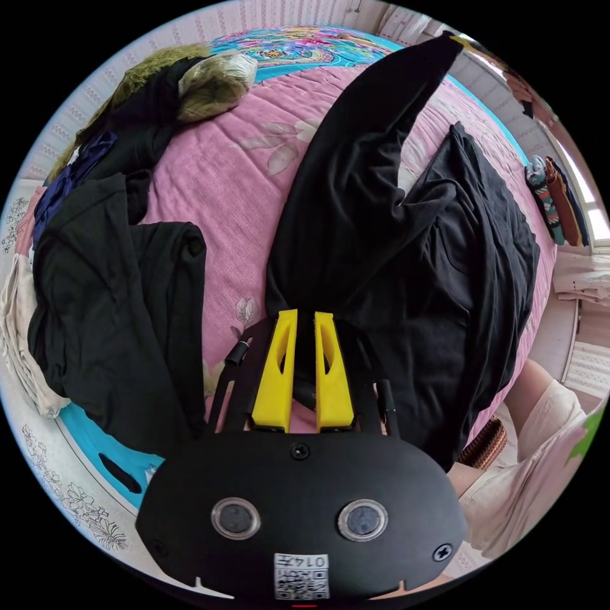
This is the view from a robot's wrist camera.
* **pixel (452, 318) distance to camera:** 185 millimeters.
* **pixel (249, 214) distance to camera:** 168 millimeters.
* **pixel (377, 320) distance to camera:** 177 millimeters.
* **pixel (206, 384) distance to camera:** 178 millimeters.
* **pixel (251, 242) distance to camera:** 170 millimeters.
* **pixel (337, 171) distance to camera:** 155 millimeters.
